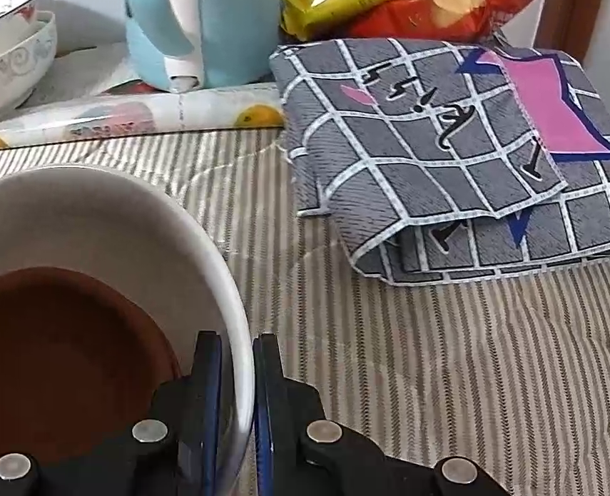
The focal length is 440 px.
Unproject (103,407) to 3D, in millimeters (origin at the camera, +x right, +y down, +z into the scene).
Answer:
(-54, 45, 106)

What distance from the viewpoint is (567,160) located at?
27.2 centimetres

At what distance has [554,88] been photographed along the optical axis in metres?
0.283

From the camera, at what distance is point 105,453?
0.067 meters

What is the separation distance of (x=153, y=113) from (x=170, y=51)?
5.1 centimetres

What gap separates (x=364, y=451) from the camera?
0.075m

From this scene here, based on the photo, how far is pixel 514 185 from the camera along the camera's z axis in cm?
26.4

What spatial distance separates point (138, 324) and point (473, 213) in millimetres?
191

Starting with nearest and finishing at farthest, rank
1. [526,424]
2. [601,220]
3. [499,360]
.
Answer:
[526,424]
[499,360]
[601,220]

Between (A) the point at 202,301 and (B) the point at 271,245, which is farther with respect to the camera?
(B) the point at 271,245

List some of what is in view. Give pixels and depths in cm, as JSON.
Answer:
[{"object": "brown bowl", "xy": [42, 360], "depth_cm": 10.4}, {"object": "folded grey checked cloth", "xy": [463, 145], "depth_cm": 27.6}]

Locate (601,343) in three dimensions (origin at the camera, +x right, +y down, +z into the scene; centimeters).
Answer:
(19.9, 6.3, 23.8)

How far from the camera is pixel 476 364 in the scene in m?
0.230

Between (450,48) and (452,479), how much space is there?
0.970 feet

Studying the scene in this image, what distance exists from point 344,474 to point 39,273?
95 millimetres

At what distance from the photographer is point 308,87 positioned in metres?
0.266

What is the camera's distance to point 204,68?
12.83 inches

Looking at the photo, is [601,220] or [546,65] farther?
[546,65]
